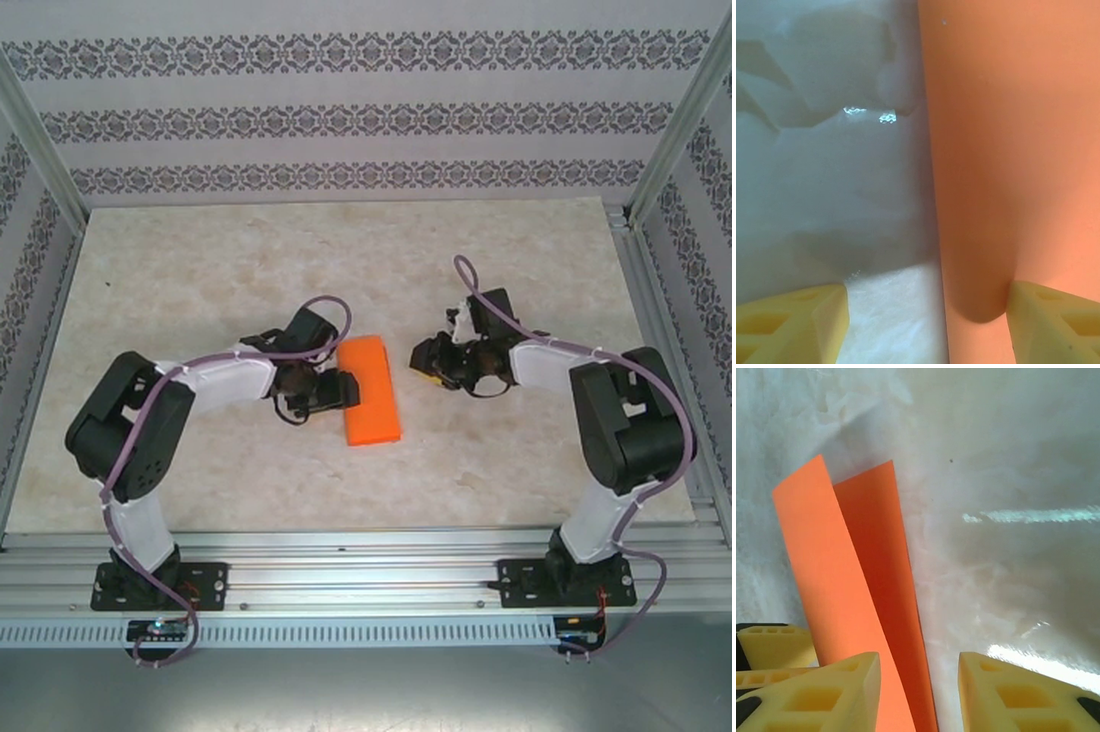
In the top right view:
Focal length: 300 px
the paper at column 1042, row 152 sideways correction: Right 32 millimetres
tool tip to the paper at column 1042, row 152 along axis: 8 millimetres
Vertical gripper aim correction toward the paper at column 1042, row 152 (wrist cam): Up
